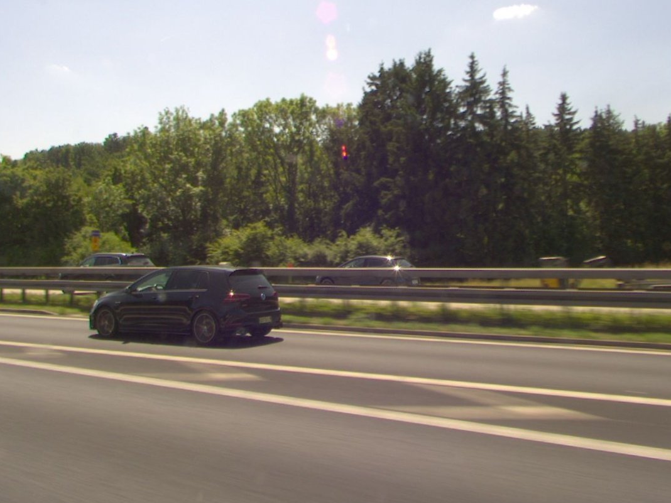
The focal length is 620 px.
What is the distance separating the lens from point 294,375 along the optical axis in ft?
27.4

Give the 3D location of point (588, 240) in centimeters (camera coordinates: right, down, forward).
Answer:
(2314, -97, 5575)

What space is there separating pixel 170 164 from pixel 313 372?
200 ft

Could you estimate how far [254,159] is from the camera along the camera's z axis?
70066mm

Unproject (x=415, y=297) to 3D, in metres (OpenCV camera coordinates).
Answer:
(1.84, 1.02, 14.09)

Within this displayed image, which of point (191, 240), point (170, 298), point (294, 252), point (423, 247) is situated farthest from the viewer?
point (191, 240)

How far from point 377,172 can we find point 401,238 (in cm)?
1046

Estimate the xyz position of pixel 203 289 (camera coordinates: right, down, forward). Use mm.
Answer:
(-2548, 710, 12041)

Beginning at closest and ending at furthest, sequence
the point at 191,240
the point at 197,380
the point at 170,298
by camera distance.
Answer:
the point at 197,380 < the point at 170,298 < the point at 191,240

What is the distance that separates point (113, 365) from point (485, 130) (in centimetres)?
4984

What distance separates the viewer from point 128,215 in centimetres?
6805

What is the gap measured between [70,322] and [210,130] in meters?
54.9

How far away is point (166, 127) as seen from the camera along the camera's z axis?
65.7m

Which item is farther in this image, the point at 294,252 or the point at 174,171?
the point at 174,171

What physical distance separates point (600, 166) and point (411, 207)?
2049cm

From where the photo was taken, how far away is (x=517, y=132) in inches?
2154

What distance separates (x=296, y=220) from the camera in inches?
2840

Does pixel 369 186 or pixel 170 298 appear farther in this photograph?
pixel 369 186

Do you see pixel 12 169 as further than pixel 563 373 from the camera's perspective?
Yes

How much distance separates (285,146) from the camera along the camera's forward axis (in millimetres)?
69097

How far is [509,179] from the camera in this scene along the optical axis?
52.8 metres

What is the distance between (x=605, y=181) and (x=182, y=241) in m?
45.5

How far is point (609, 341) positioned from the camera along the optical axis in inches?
438
